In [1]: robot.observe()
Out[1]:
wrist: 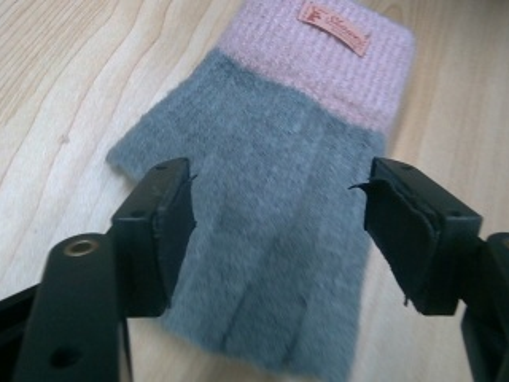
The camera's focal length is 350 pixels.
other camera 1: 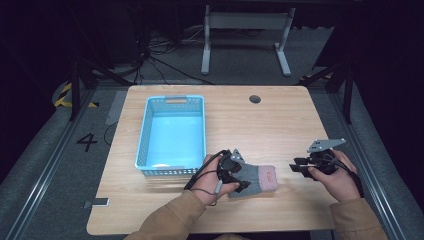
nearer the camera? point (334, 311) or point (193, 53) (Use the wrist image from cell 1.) Point (334, 311) is the nearer one.
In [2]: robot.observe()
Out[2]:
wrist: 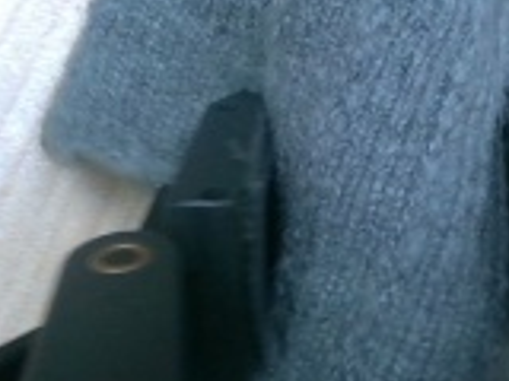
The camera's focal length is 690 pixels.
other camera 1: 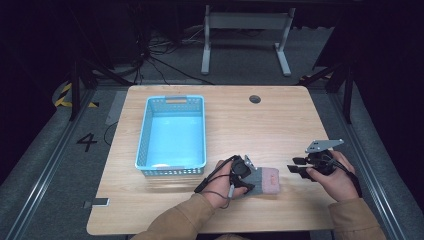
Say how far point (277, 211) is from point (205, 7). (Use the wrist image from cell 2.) The distance is about 0.035 m.
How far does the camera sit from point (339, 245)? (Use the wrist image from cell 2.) 0.086 m.
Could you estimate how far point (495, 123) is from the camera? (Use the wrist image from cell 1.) It's about 0.188 m away.
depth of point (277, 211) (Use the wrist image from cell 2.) It's 0.090 m away.
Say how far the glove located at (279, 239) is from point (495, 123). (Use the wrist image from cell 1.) Roughly 0.146 m.
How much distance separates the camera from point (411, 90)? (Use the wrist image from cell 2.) Close to 0.087 m.
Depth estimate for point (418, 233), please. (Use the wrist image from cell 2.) Roughly 0.085 m from the viewpoint.
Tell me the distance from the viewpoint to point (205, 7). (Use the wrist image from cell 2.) Somewhere near 0.104 m.
